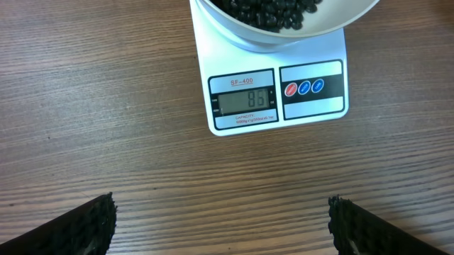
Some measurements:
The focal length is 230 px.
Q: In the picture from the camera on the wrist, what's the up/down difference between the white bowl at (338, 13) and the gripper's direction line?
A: Up 7.5 cm.
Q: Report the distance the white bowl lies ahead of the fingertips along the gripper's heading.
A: 14.0 cm.
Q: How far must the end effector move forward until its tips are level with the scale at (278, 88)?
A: 16.1 cm.
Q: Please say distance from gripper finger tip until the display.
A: 15.8 cm.
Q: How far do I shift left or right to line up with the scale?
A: Right 5.3 cm.
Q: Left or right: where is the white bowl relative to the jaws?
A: Right.
